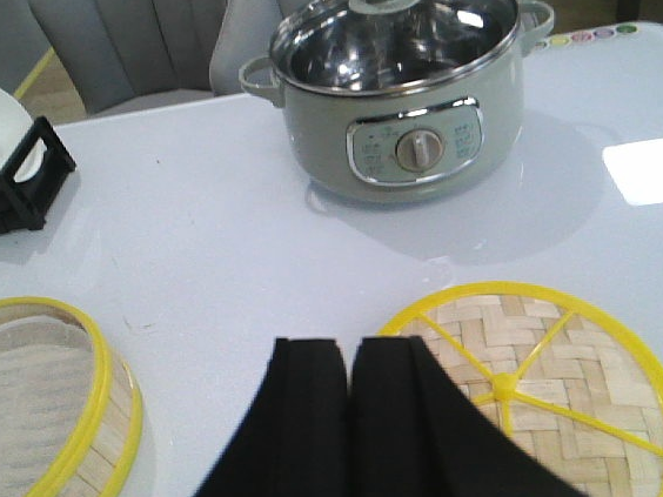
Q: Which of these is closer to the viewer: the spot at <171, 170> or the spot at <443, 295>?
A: spot at <443, 295>
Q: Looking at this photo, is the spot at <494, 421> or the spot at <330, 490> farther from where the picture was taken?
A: spot at <494, 421>
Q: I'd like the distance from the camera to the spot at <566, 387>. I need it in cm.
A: 37.7
